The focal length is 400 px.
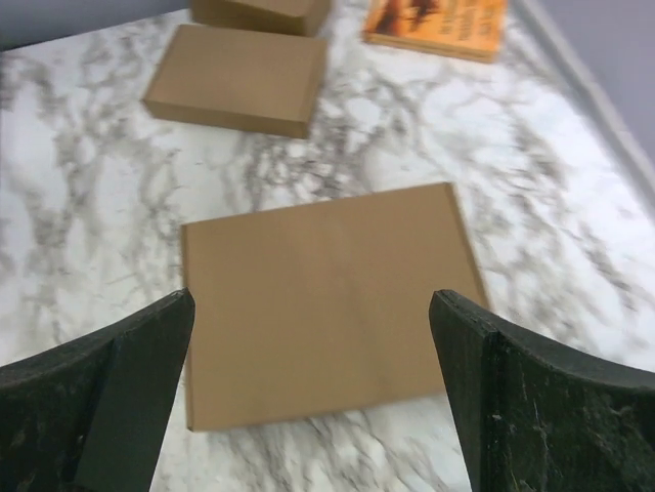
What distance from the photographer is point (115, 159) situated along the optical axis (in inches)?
19.12

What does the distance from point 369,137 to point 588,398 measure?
0.45 meters

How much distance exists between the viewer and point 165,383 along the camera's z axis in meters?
0.12

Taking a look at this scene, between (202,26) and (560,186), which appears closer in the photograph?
(560,186)

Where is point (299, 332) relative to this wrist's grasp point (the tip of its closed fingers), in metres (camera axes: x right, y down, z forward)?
(-0.018, 0.052, 0.187)

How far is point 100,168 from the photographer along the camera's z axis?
1.581 feet

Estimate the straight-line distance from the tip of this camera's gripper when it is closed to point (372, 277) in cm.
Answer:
20.8

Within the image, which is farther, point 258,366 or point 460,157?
point 460,157

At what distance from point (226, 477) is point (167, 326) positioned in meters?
0.29

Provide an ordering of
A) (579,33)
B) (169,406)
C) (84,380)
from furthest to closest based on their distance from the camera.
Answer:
(579,33) > (169,406) > (84,380)

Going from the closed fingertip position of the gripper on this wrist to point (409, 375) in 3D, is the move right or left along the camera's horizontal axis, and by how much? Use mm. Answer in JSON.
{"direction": "right", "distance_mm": 71}

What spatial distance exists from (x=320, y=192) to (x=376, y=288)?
0.508 feet

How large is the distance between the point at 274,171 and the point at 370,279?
0.19 m

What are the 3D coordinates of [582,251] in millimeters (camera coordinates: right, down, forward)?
(266, 4, 420)

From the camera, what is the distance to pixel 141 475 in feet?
0.35

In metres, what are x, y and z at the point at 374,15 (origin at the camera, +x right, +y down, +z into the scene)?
(0.060, -0.311, 0.536)

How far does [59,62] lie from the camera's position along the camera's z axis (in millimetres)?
553

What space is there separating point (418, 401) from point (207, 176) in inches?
13.11

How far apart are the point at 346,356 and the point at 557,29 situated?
1.717 ft

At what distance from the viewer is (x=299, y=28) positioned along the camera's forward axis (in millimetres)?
507

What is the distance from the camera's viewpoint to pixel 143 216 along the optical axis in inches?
17.88

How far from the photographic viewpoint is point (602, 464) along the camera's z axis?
2.45 inches

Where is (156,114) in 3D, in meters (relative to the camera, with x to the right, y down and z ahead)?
(-0.217, -0.167, 0.502)

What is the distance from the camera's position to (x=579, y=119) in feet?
1.59

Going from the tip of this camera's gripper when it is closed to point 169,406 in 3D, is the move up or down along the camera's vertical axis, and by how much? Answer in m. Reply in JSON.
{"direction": "down", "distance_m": 0.031}

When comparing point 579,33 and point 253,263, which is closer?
point 253,263

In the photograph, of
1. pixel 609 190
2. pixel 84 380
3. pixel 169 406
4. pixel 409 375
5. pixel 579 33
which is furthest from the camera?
pixel 579 33
